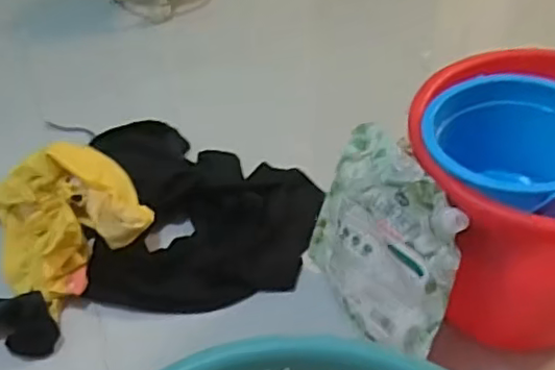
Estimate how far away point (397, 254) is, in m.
0.820
